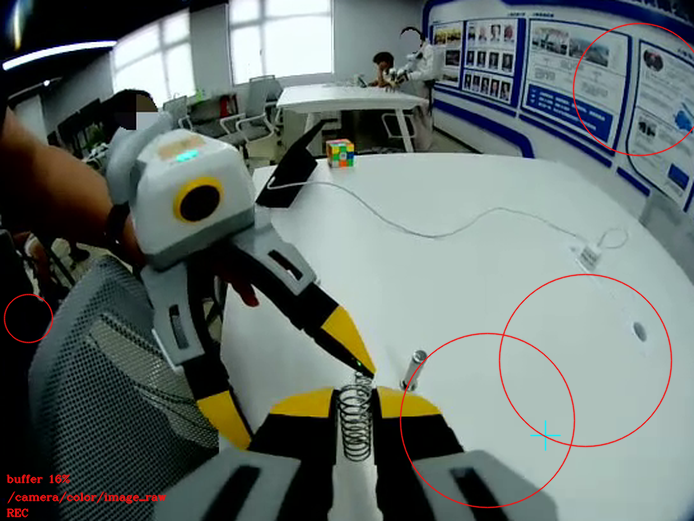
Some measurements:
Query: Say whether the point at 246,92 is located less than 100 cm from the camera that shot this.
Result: no
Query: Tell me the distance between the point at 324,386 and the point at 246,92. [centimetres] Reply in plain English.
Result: distance from the point at 324,386 to the point at 246,92 is roughly 451.2 cm
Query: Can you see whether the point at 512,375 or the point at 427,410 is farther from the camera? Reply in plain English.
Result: Of the point at 512,375 and the point at 427,410, the more distant from the viewpoint is the point at 512,375.
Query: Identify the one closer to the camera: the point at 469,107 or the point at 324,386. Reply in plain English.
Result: Comparing the point at 469,107 with the point at 324,386, the nearer to the camera is the point at 324,386.
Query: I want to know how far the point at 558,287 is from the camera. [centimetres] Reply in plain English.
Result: In this image, the depth of the point at 558,287 is roughly 31.2 cm.
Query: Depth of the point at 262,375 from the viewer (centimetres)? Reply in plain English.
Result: The point at 262,375 has a depth from the camera of 24.2 cm.
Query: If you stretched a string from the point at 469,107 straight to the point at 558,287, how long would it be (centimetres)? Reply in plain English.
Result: The direct distance between the point at 469,107 and the point at 558,287 works out to 353.0 cm.
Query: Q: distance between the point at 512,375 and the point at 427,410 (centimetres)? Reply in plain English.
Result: The estimated distance from the point at 427,410 to the point at 512,375 is 21.9 cm.
